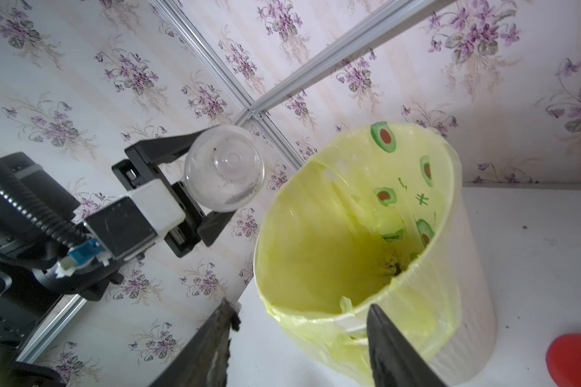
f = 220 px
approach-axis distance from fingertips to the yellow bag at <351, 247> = 280 mm
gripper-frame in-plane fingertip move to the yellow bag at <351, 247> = right: 106 mm and down: 197 mm
